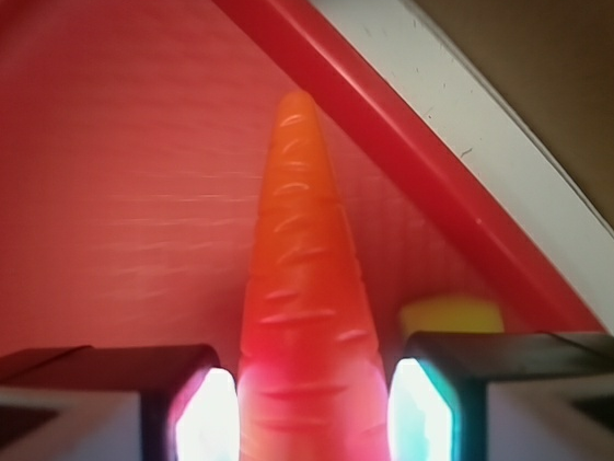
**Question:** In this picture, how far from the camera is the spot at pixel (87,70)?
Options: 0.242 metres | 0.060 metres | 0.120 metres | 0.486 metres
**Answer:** 0.120 metres

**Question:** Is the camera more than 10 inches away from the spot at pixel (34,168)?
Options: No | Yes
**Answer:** No

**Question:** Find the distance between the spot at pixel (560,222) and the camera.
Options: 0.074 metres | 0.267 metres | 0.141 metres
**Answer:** 0.141 metres

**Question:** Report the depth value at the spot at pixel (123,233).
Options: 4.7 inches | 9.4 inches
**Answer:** 4.7 inches

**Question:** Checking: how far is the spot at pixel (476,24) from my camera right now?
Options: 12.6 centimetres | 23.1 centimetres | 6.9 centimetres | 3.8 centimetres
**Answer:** 12.6 centimetres

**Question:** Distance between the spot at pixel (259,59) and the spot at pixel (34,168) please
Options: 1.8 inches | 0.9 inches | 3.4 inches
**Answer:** 3.4 inches

